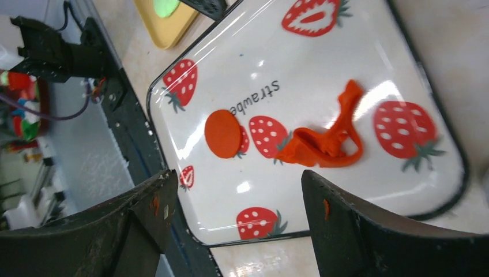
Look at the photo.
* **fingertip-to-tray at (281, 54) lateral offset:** Right 1.7 in.
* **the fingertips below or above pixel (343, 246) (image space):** Above.
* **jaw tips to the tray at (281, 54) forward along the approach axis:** 6.4 in.
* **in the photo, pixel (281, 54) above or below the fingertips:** Above.
